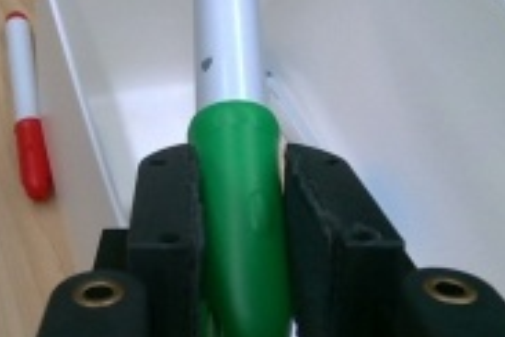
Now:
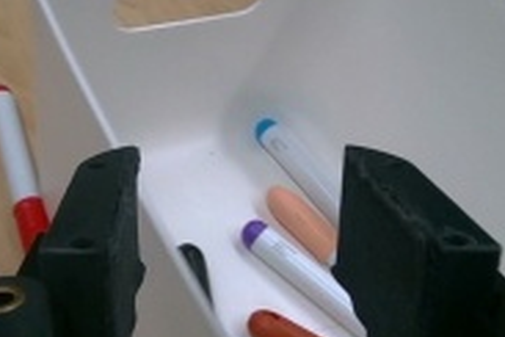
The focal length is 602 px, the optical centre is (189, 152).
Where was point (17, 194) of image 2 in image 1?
[20, 114]
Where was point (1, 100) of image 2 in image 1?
[18, 27]
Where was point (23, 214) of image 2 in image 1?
[23, 131]
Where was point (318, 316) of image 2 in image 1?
hidden
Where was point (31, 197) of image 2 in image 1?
[31, 118]
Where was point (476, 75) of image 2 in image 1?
[450, 50]
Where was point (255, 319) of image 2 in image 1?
hidden
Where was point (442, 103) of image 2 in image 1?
[419, 73]
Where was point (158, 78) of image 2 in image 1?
[159, 21]
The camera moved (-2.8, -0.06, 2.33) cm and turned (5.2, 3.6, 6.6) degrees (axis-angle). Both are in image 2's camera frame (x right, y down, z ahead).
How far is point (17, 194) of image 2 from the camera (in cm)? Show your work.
Match in image 1: (20, 114)
Lens distortion: small
With the camera's turn undone = (20, 114) rotated by (-5.2, -3.6, -6.6) degrees = (-22, 191)
Disparity in x = -22 − 17 = -39 px
Pixels from centre = -22 − 189 = -211 px
Depth = (focal length × move right − pixels from centre × move ahead) ÷ disparity = (602 × (-2.8) − (-211) × 2.33) ÷ (-39) = (-1685.6 − (-491.63)) ÷ (-39) = -1193.97 ÷ (-39) = 30.6 cm
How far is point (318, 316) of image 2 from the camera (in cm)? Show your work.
Match in image 1: hidden, so can't triangulate
Estimated depth ≈ 29.1 cm
